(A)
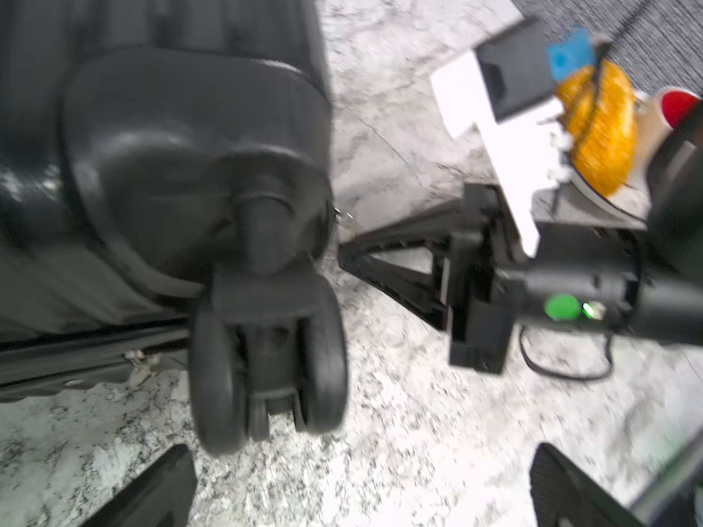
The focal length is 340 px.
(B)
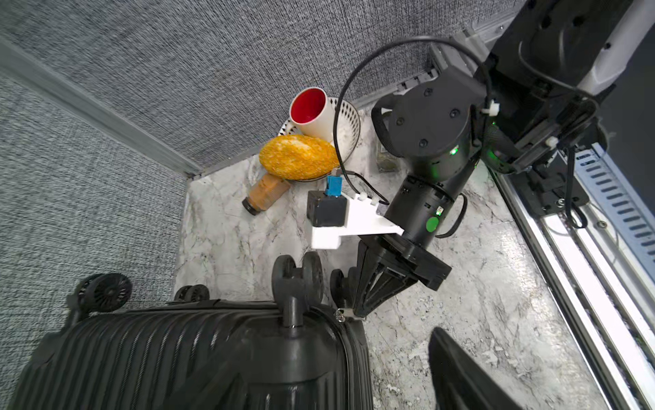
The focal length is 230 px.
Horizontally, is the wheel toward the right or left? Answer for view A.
left

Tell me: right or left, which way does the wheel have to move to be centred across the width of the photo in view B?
right

